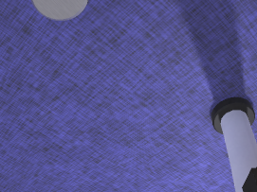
Prompt: Tell me the distance between the camera and point (177, 121).
(A) 0.631 m (B) 0.937 m (C) 1.391 m (D) 0.425 m
Response: (A) 0.631 m

Prompt: Work out how far point (162, 6) is from point (183, 31).
(A) 0.058 m (B) 0.197 m (C) 0.031 m (D) 0.107 m
Response: (A) 0.058 m

Prompt: From where the camera stands, is point (181, 36) or point (87, 163) closer?
(A) point (87, 163) (B) point (181, 36)
Response: (B) point (181, 36)

